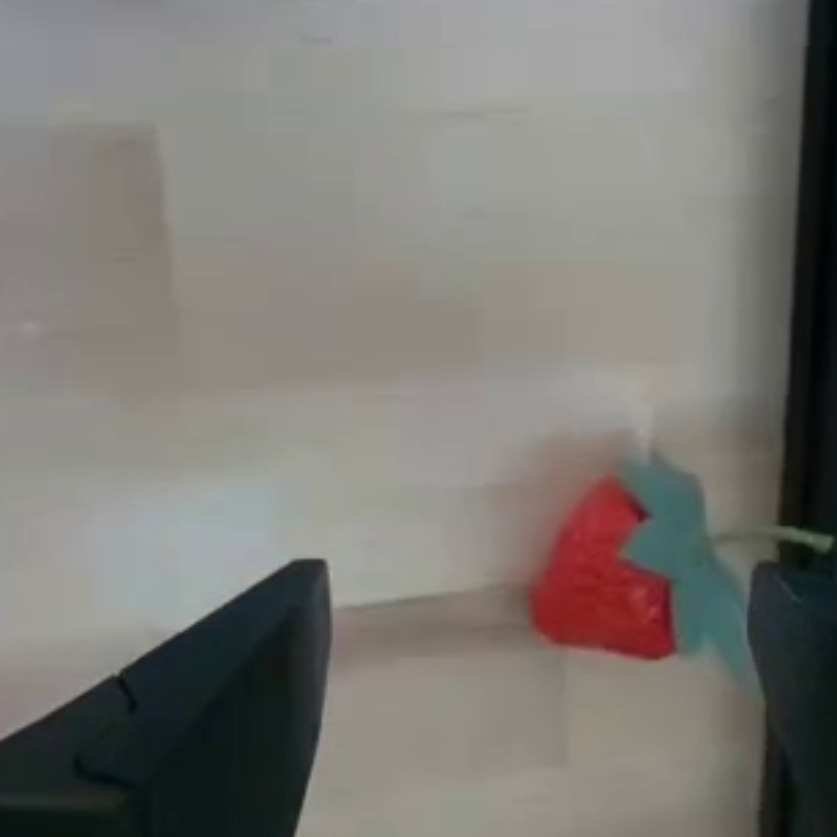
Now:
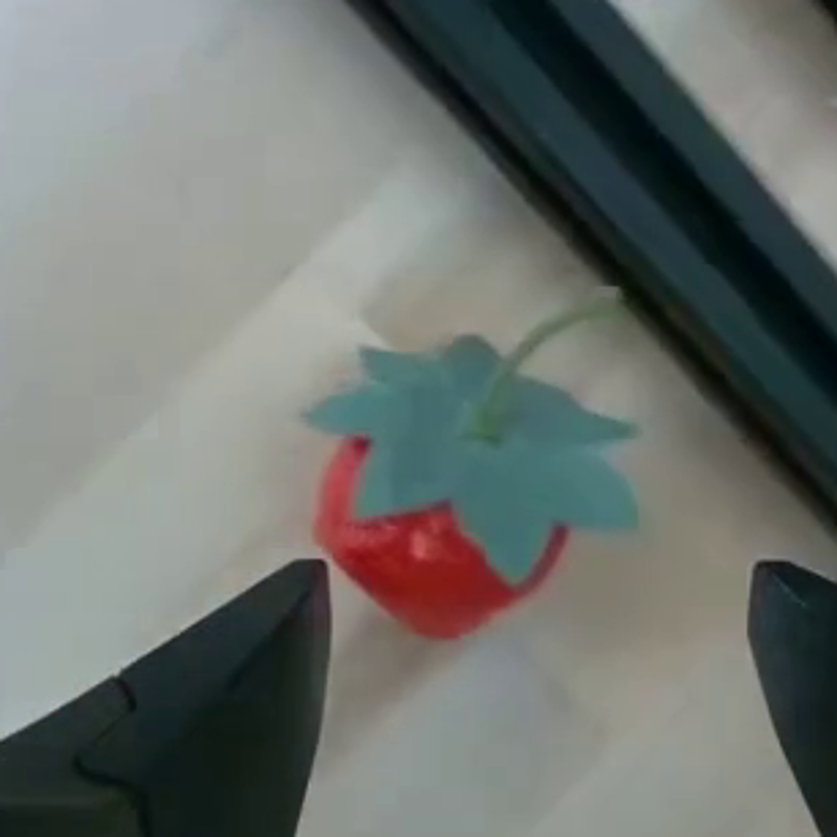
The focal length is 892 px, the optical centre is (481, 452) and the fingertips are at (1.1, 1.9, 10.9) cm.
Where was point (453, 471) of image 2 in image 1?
[678, 566]
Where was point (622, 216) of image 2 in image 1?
out of view
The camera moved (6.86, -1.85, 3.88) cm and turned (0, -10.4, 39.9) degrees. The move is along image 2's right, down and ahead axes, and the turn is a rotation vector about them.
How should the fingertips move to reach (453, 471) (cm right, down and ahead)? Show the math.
Match in image 1: (678, 566)
Lens distortion: small
Without the rotation = (678, 566) rotated by (0, 10.4, -39.9) degrees = (874, 354)
Shift in x = 874 - 453 = 421 px
Pixels from centre = 874 - 481 = 393 px
Depth = (focal length * move right - pixels from centre * move ahead) / shift = (892 * 6.86 - 393 * 3.88) / 421 = (6119.12 - 1524.84) / 421 = 4594.28 / 421 = 10.9 cm
Right of the camera = (x - centre x) * depth / focal length = (453 - 481) * 10.9 / 892 = -0.3 cm
Down from the camera = (y - centre y) * depth / focal length = (471 - 452) * 10.9 / 892 = 0.2 cm
From the fingertips = (right, down, depth) - fingertips = (-0.3, 0.2, 10.9) - (1.1, 1.9, 10.9) = (-1.4, -1.7, 0.0) cm
Between the fingers? maybe
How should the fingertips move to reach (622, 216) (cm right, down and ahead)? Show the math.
Match in image 1: out of view, so can't triangulate
Depth: about 11.8 cm
Right of the camera = (x - centre x) * depth / focal length = (622 - 481) * 11.8 / 892 = 1.9 cm
Down from the camera = (y - centre y) * depth / focal length = (216 - 452) * 11.8 / 892 = -3.1 cm
From the fingertips = (right, down, depth) - fingertips = (1.9, -3.1, 11.8) - (1.1, 1.9, 10.9) = (0.8, -5.0, 0.9) cm
Between the fingers? no
